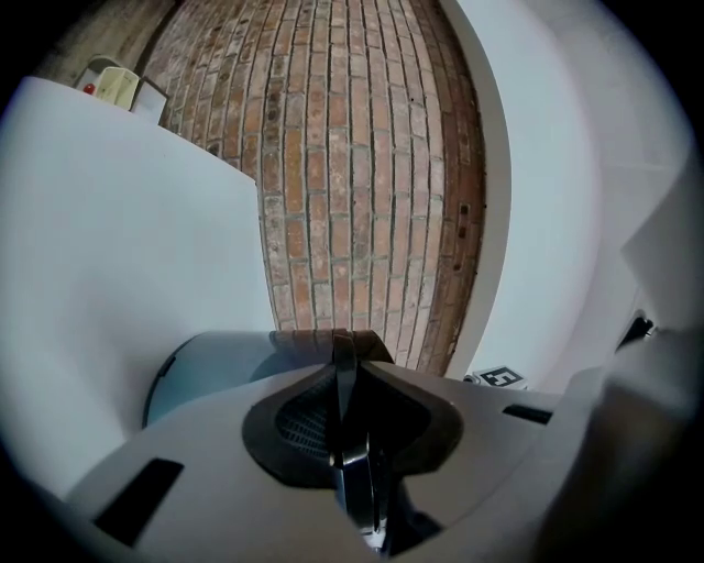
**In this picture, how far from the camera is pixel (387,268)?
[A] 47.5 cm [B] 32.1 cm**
A

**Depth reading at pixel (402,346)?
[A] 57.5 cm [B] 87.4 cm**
A

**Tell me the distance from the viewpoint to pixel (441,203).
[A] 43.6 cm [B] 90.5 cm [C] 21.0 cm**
A

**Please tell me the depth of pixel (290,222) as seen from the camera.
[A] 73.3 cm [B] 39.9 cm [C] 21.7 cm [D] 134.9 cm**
B

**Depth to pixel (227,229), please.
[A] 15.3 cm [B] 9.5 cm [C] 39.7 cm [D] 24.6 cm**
D

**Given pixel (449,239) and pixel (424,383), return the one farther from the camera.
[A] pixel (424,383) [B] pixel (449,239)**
B

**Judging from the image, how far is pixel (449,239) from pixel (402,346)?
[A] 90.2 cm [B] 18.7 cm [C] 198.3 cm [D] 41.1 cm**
D

